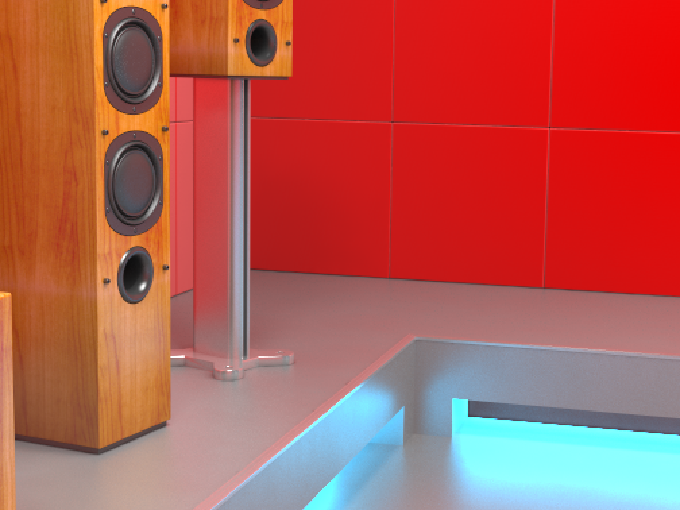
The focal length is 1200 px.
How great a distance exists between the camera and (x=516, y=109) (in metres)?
3.64

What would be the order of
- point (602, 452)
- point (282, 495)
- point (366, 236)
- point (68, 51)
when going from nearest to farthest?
point (68, 51), point (282, 495), point (602, 452), point (366, 236)

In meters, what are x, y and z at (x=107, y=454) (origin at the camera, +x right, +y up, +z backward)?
(-0.39, -0.34, -2.09)

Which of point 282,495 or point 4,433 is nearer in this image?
point 4,433

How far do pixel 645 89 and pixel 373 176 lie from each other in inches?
35.3

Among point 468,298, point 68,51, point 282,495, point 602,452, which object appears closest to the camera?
point 68,51

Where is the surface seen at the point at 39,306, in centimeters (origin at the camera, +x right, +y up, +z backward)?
(-51, -9, -210)

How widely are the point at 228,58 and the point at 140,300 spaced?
60 cm

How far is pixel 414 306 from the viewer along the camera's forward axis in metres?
3.39

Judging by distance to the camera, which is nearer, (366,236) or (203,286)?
(203,286)

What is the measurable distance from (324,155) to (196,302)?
4.08 ft

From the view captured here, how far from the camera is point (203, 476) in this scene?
1.98 metres

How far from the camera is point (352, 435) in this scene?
253 cm

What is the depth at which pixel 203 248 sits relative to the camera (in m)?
2.68

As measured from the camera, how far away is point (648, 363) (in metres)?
2.83

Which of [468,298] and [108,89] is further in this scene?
[468,298]

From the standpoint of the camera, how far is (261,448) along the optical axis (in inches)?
83.5

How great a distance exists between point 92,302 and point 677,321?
5.81ft

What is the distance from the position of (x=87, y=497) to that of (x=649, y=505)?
4.08ft

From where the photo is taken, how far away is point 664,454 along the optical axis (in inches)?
113

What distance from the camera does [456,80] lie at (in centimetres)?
368

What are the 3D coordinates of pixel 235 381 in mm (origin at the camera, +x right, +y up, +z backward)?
(-220, -267, -2575)

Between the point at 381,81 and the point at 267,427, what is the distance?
1760 millimetres
